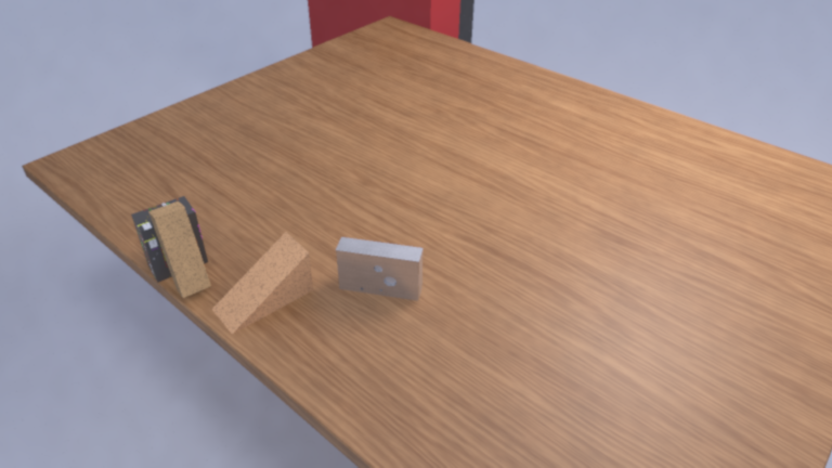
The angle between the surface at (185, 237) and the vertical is 18°.
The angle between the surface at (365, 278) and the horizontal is 90°.
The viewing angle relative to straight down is 50°.
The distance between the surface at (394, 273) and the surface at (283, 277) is 169 mm.
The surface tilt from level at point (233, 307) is 29°.
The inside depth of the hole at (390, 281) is 7 mm.
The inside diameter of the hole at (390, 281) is 20 mm.
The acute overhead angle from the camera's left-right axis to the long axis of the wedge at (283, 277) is 40°.
